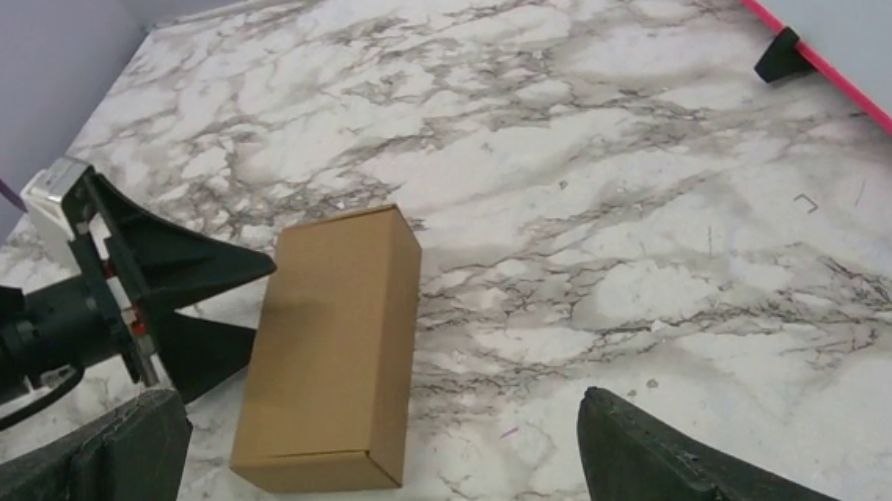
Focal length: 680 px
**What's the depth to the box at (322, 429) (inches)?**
15

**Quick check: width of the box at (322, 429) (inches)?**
4

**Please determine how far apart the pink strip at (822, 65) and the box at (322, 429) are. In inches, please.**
15

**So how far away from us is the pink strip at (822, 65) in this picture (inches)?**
16

